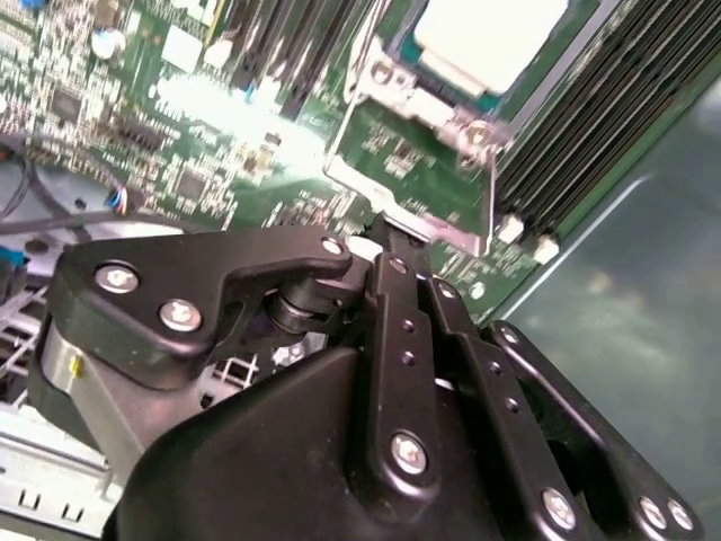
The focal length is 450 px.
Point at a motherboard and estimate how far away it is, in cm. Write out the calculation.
Pixel: (462, 121)
Opposite edges: (41, 160), (633, 160)
Size in pixels = 633 - 41 = 592 px
Real size ~ 26.1 cm
Distance = focal length * real size / size in pixels = 450 * 26.1 / 592 = 19.8 cm
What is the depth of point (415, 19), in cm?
16.3
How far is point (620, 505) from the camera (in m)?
0.083
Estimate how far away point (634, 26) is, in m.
0.164
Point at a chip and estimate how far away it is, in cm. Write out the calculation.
Pixel: (65, 106)
Opposite edges: (51, 101), (80, 110)
Size in pixels = sqrt((80 - 51)**2 + (110 - 101)**2) = 30 px
Real size ~ 1.3 cm
Distance = focal length * real size / size in pixels = 450 * 1.3 / 30 = 19.5 cm
